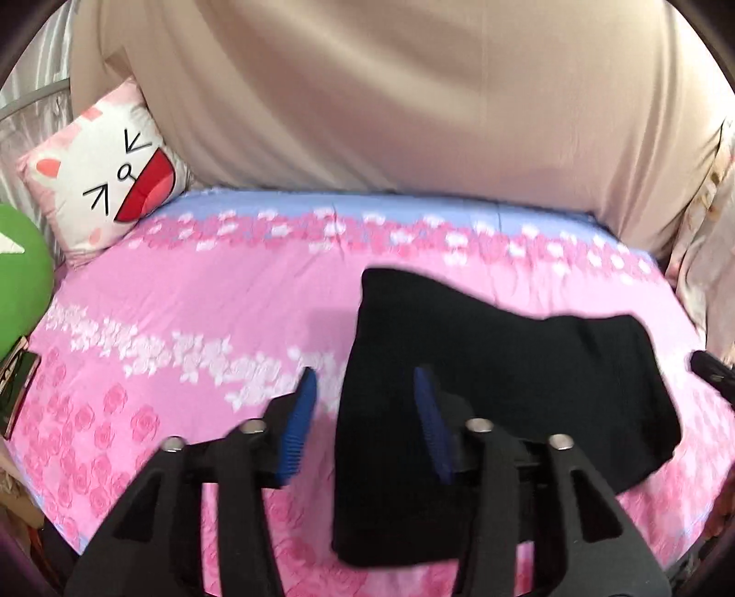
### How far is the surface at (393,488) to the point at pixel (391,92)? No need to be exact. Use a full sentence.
The direct distance between the surface at (393,488) and the point at pixel (391,92) works out to 0.45 m.

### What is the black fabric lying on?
A pink flowered sheet.

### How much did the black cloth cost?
The photo can't show what the black cloth cost.

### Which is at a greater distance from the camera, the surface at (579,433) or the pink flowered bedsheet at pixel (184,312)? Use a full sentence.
Looking at the surface at (579,433) and the pink flowered bedsheet at pixel (184,312), the one further back is the pink flowered bedsheet at pixel (184,312).

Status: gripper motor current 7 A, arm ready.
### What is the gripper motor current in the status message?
7 A.

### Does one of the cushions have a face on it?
Yes, it does.

